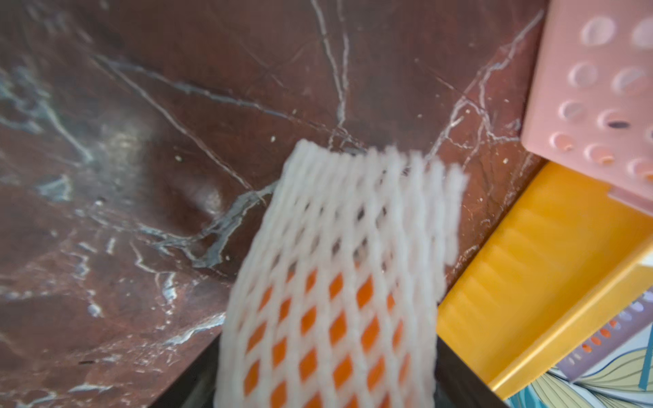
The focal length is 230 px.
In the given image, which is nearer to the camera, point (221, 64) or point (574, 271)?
point (221, 64)

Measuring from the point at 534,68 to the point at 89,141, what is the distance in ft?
0.612

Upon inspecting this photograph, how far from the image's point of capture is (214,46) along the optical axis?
0.066 m

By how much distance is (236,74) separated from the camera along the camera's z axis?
0.071m

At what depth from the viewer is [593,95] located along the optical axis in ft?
0.311

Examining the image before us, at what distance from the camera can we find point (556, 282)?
13.5cm

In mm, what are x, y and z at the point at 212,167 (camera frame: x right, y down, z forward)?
(-41, -12, 82)

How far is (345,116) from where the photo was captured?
9.1cm

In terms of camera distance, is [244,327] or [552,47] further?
[552,47]

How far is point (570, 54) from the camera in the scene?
9.6 cm

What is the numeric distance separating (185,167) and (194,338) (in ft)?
0.304

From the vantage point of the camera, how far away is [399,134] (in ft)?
0.345

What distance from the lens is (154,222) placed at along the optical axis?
0.084 m

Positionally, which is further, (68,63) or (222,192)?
(222,192)

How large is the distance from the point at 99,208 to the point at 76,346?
69 mm

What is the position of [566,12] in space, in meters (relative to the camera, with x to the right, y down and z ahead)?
(0.098, -0.072, 0.092)

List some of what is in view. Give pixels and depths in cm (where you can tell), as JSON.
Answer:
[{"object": "netted orange", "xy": [328, 300]}, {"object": "marble table", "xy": [140, 140], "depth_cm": 7.1}]

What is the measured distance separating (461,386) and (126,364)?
0.148 m
